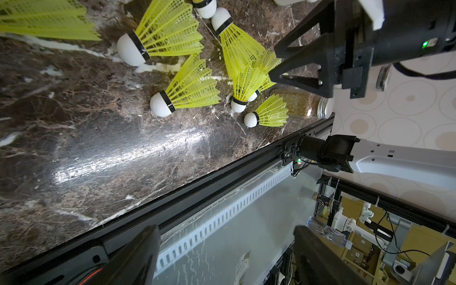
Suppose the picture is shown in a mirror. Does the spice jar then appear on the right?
no
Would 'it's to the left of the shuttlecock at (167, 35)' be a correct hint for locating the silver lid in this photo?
no
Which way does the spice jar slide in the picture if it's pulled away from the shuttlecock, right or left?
right
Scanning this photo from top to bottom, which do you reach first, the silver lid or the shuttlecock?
the shuttlecock
